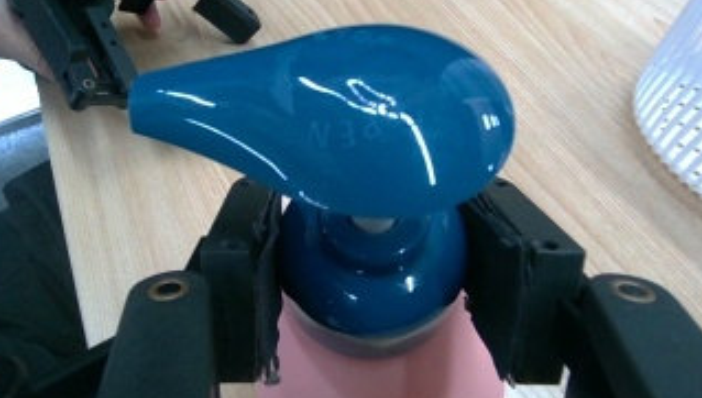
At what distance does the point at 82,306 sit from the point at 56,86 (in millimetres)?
159

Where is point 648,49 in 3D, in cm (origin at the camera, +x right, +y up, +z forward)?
(19.0, 9.6, 31.1)

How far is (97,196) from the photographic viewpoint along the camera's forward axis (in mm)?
251

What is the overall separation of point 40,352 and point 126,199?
0.095 metres

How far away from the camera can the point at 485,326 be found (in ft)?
0.288

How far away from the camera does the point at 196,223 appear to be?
0.794 feet

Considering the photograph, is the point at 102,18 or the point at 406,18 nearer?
the point at 102,18

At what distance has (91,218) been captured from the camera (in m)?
0.244

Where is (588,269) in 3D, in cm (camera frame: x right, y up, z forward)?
(11.0, -3.2, 22.8)

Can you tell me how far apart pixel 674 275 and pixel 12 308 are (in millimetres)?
348

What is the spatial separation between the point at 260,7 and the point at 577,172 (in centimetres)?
23.7

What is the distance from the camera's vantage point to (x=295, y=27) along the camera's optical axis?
325 mm

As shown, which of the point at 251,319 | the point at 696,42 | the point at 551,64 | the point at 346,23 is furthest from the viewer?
the point at 346,23

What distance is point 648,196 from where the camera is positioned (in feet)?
0.817

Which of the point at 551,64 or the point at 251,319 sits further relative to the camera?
the point at 551,64

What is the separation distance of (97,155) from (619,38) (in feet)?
1.098

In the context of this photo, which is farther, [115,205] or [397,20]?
[397,20]

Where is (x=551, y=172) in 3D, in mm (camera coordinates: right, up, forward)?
(106, 14, 258)

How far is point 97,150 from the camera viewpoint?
0.268 meters

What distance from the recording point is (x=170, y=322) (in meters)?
0.061

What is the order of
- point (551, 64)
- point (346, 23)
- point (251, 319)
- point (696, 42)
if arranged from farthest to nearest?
point (346, 23) → point (551, 64) → point (696, 42) → point (251, 319)

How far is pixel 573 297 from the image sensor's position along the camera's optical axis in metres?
0.076

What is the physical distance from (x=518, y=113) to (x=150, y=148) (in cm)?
21.4
